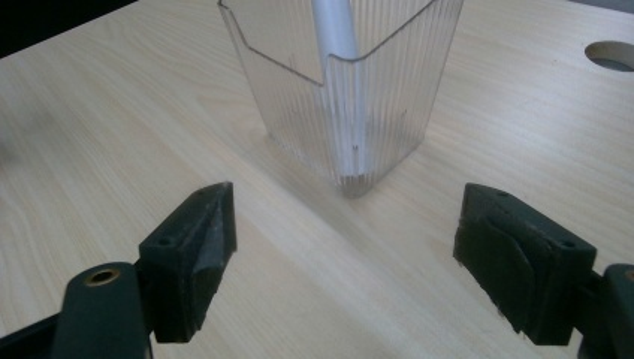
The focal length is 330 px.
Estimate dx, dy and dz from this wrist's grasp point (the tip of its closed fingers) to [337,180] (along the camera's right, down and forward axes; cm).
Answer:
(0.5, -0.6, 10.3)

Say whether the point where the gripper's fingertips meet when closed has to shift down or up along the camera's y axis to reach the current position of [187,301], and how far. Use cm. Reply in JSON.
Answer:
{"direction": "down", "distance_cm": 1.9}

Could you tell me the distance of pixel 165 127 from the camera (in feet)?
0.934

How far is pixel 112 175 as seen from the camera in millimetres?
255

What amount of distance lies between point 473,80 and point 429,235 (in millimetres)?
163

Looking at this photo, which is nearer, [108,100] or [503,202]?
[503,202]

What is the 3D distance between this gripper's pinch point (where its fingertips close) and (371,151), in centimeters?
8.2

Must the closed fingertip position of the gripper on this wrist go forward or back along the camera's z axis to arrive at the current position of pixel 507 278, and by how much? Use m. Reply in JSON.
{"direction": "back", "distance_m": 0.037}

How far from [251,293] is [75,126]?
0.811ft

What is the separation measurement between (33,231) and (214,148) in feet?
0.453

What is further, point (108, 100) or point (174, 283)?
point (108, 100)

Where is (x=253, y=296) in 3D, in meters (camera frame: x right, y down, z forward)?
(-0.036, 0.067, 0.184)

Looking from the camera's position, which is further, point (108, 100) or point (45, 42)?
point (45, 42)

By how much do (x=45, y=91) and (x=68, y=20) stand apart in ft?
0.756

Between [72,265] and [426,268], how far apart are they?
0.729 feet

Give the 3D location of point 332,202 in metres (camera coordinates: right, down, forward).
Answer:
(0.011, 0.016, 0.218)

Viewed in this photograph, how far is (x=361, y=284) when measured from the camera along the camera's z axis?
18.2 cm

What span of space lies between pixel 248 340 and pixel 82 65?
0.375m

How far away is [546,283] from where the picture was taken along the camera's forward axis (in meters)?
0.066

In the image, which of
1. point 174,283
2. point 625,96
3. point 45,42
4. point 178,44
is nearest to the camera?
point 174,283

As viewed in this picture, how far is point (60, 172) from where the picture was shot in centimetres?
26.3

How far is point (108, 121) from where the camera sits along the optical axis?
0.979ft

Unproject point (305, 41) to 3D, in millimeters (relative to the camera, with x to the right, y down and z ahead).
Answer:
(-8, -103, 243)

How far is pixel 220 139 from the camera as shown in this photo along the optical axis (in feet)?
0.877

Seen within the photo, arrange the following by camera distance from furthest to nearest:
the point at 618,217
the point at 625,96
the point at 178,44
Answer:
the point at 178,44 > the point at 625,96 > the point at 618,217

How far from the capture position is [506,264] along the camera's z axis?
0.250 ft

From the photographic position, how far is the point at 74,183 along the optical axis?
255mm
